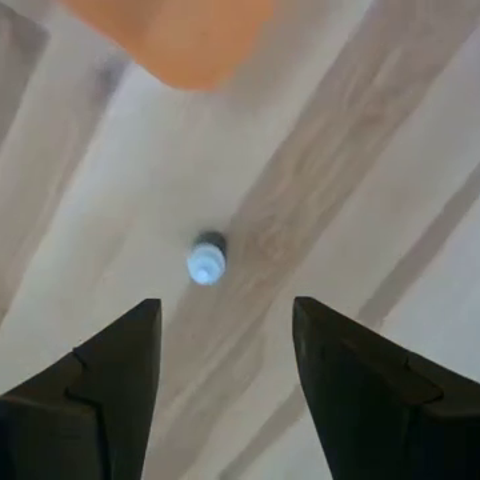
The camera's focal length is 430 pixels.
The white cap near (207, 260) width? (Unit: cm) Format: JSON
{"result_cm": 1.8}

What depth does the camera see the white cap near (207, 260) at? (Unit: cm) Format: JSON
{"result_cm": 20.5}

